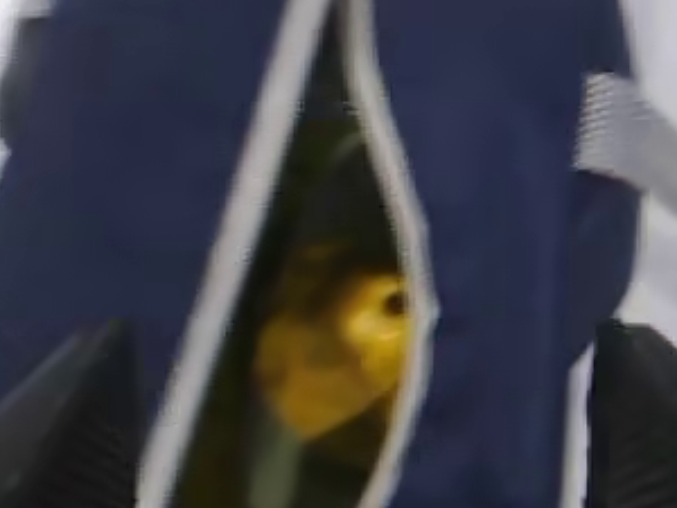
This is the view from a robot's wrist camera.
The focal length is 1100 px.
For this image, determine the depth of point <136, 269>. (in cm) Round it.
Roughly 22 cm.

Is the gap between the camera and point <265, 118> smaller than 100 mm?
No.

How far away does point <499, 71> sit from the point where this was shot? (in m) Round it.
Roughly 0.22 m.

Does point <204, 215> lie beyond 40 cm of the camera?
No.

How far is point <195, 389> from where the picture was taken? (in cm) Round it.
Roughly 22 cm.

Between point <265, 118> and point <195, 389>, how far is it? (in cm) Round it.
Roughly 6 cm.

